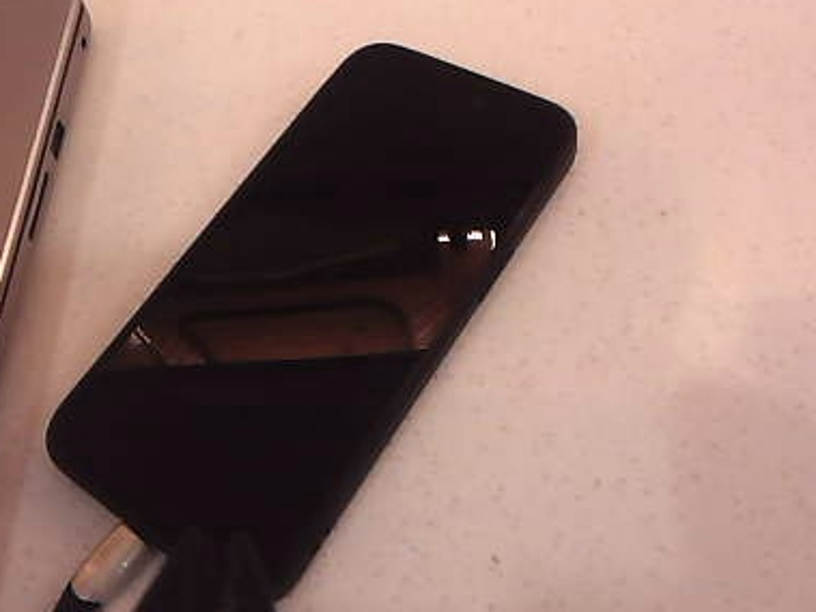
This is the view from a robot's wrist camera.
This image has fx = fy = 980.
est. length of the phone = 0.163 m
